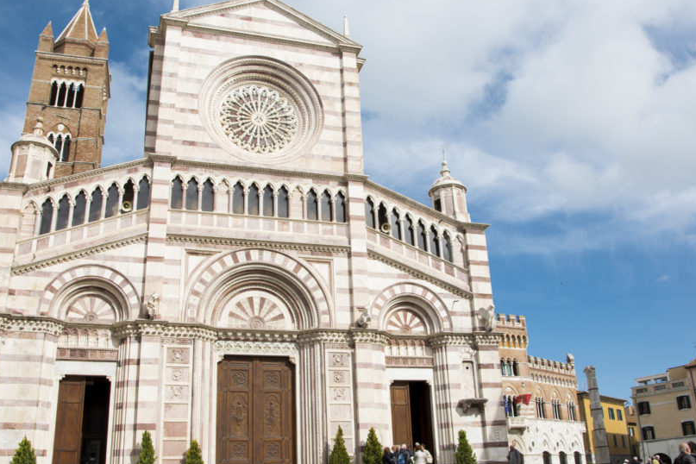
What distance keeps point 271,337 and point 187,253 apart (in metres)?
4.19

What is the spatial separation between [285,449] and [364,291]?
6.21 meters

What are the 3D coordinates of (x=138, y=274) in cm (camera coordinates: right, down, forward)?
(-713, 145, 2225)

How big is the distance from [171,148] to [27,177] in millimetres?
5024

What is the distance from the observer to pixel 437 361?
2494cm

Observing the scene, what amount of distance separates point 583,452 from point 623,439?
58.2ft

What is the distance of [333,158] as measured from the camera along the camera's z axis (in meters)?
26.7

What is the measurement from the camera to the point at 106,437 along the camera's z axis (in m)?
21.3

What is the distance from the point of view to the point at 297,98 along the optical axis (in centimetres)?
2786

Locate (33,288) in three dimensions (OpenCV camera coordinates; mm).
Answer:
(-10249, 1840, 21338)

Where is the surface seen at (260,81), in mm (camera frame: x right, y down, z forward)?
(-3715, -6421, 27875)

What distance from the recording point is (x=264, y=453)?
22185 mm

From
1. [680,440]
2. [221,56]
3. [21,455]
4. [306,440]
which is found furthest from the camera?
[680,440]

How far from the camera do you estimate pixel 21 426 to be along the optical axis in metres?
19.7

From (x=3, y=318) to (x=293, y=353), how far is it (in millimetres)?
9414

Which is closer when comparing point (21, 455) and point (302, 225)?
point (21, 455)

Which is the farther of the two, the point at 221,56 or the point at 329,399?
the point at 221,56

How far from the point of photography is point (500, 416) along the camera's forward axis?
24.3 metres

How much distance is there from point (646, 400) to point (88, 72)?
5761 cm

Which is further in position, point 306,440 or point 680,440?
point 680,440

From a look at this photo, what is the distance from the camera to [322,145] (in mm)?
26851

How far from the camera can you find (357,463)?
71.6ft

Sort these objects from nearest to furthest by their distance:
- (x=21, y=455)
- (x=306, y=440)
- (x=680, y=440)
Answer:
1. (x=21, y=455)
2. (x=306, y=440)
3. (x=680, y=440)
